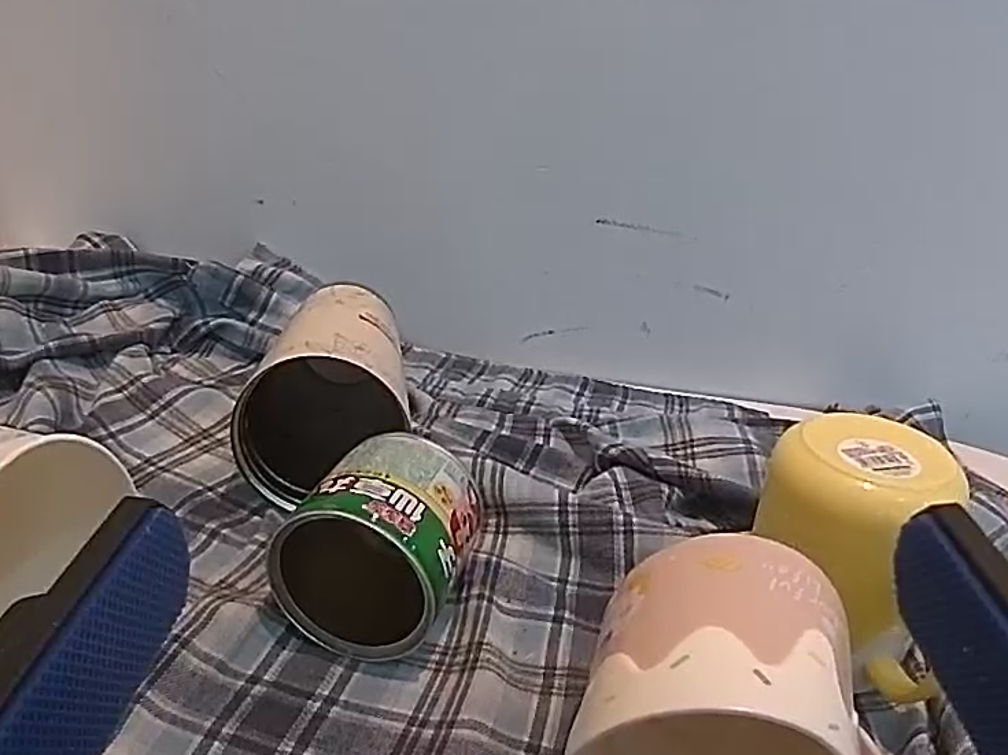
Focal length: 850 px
If the green can at 366,557 stays put, which way does the yellow mug at 846,476 go to reach it, right or left?
A) right
B) left
B) left
At a 5 inches opening, is the green can at 366,557 too wide for the gripper fingers?
A) Yes
B) No
B) No
